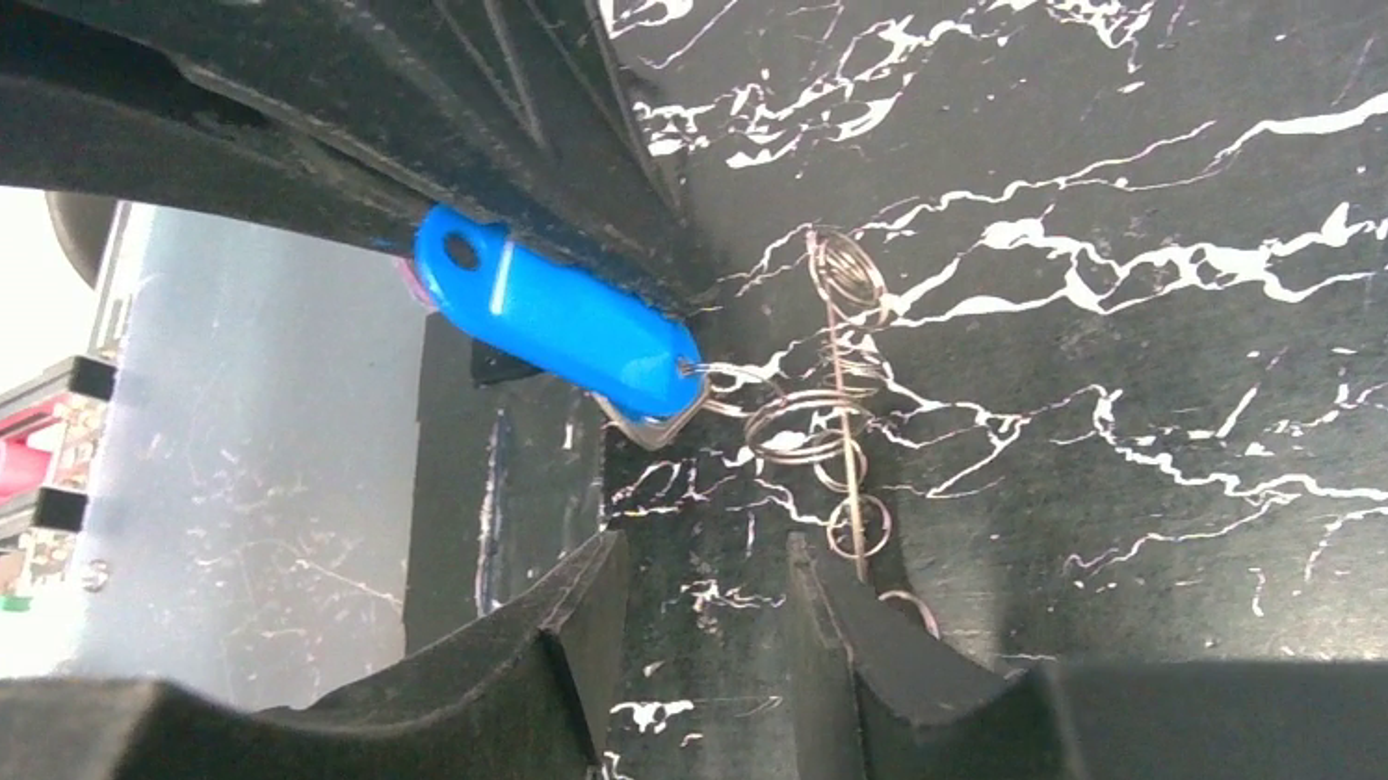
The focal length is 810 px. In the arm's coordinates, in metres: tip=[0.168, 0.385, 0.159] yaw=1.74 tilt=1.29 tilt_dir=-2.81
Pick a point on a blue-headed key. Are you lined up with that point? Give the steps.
Blue-headed key: at (536, 307)
Spot straight below the gripper: (923, 641)
Error right in the picture ≈ 0.004 m
Error up in the picture ≈ 0.023 m
Picture right, in the arm's axes = (cos(yaw), sin(yaw)) = (cos(1.74), sin(1.74)) = (-0.168, 0.986)
Picture up, in the arm's axes = (-sin(yaw), cos(yaw)) = (-0.986, -0.168)
Move = error right × picture right + error up × picture up = 0.004 × (-0.168, 0.986) + 0.023 × (-0.986, -0.168) = (-0.023, 0.000) m
Target = tip + move = (0.168, 0.385) + (-0.023, 0.000) = (0.145, 0.385) m
Distance to move = √((-0.023)² + 0.000²) = 0.023 m
Lined up (within 0.02 m)? 0.023 ≥ 0.02, so no
